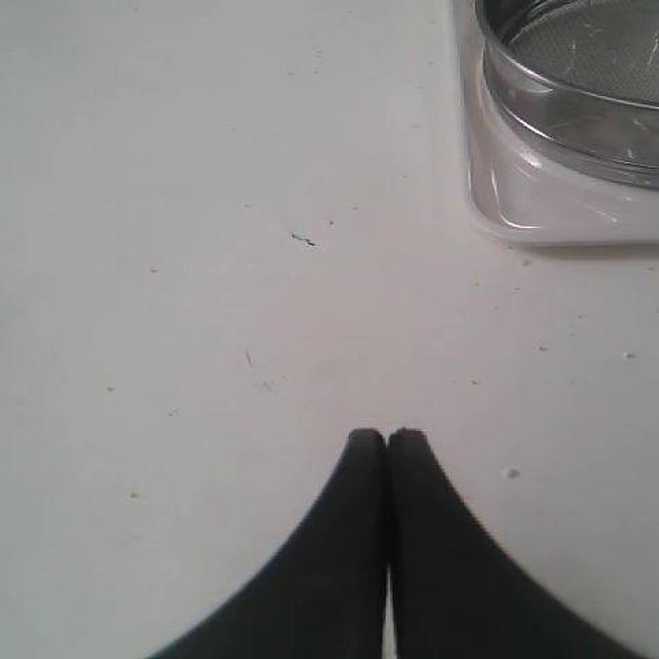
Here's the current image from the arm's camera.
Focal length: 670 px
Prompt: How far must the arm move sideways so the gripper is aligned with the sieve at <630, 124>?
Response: Estimate: 10.7 centimetres to the right.

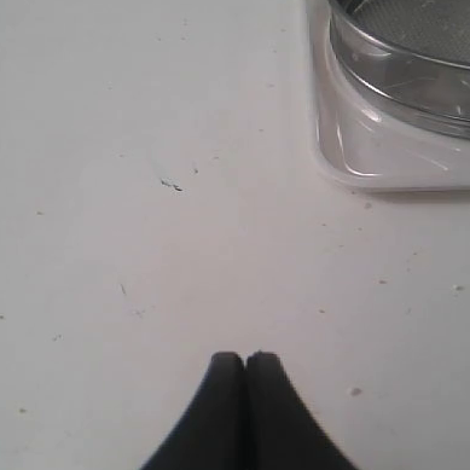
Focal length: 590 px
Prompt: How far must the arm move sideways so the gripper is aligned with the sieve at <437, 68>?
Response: Estimate: 9.6 centimetres to the right.

